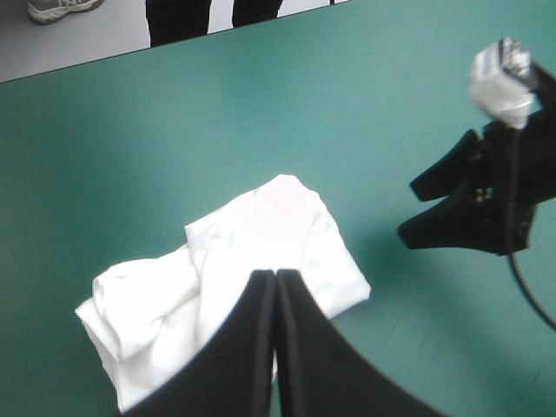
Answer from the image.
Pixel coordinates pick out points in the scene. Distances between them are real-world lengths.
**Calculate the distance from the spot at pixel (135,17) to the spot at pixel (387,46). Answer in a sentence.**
The actual distance between the spot at pixel (135,17) and the spot at pixel (387,46) is close to 52.2 in.

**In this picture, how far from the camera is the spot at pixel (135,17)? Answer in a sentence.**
In this image, the depth of the spot at pixel (135,17) is roughly 64.5 in.

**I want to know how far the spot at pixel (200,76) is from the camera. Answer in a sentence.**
The spot at pixel (200,76) has a depth from the camera of 21.8 in.

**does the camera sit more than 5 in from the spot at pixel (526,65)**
yes

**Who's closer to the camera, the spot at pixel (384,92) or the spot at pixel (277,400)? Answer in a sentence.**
Of the spot at pixel (384,92) and the spot at pixel (277,400), the shallower in depth is the spot at pixel (277,400).

